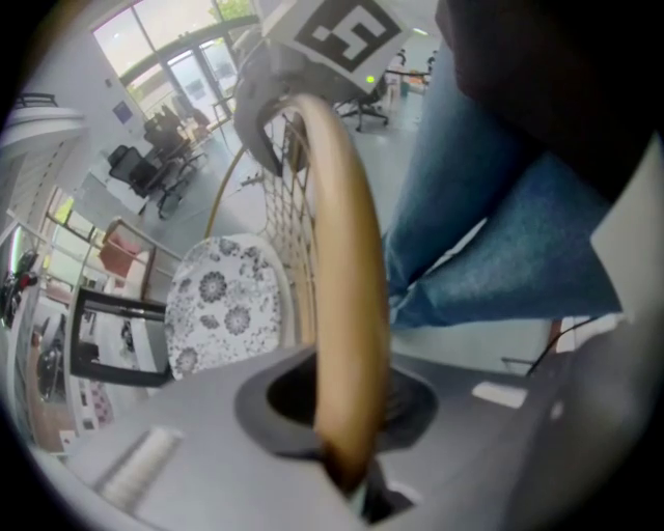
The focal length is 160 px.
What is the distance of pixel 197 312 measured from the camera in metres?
0.323

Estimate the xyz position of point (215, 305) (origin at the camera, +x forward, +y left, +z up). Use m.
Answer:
(0.325, 0.289, -0.099)

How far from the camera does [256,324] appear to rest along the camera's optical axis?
0.922 ft

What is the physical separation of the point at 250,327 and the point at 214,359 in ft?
0.444

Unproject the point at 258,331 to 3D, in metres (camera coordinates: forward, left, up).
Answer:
(0.273, 0.144, -0.129)

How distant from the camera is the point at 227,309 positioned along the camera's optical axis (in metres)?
0.317

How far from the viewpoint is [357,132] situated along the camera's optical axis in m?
1.220

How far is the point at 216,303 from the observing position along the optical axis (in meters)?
0.326

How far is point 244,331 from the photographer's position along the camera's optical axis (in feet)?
0.943

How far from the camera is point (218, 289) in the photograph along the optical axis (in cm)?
33.2

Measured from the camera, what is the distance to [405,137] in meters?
1.109

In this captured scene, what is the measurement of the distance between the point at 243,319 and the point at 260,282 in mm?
94

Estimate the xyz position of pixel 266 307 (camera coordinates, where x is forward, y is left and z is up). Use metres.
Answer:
(0.284, 0.130, -0.082)

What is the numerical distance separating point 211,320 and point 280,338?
0.687 ft

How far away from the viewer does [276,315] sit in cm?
27.0

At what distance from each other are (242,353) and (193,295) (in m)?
0.229
